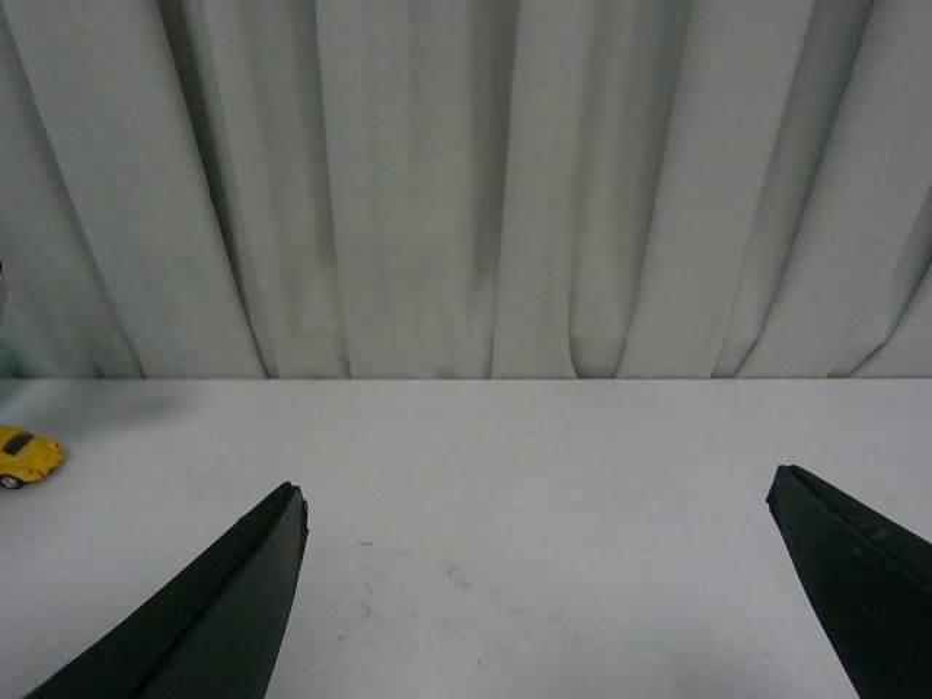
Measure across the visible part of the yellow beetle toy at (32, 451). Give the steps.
Physical size ≈ 4.2 cm
Endpoints: (32, 433), (32, 484)
Size in the image = 484 − 433 = 51 px
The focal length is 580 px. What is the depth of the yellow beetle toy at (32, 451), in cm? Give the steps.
Distance = focal length × physical size / size in the image = 580 × 4.2 / 51 = 47.8 cm
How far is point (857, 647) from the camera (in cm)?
8.0
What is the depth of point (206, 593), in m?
0.074
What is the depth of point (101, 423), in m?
0.550
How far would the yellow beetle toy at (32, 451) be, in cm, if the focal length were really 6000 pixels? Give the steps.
Distance = focal length × physical size / size in the image = 6000 × 4.2 / 51 = 494.1 cm
